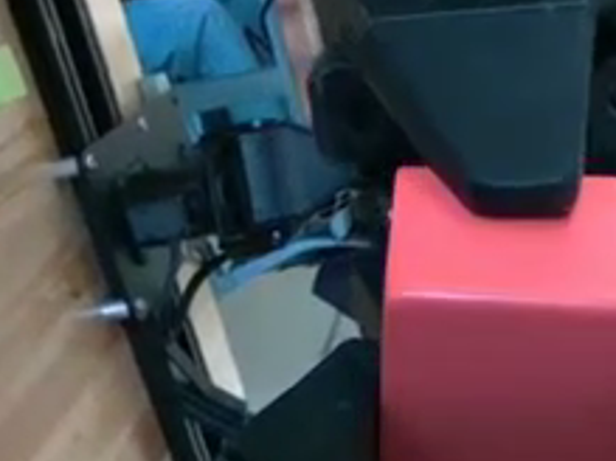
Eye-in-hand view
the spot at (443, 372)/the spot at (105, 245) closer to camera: the spot at (443, 372)
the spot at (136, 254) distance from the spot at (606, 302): 60.7 centimetres
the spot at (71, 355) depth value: 60.7 centimetres
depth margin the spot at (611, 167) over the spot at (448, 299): 8.5 centimetres
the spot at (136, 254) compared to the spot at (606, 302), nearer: the spot at (606, 302)
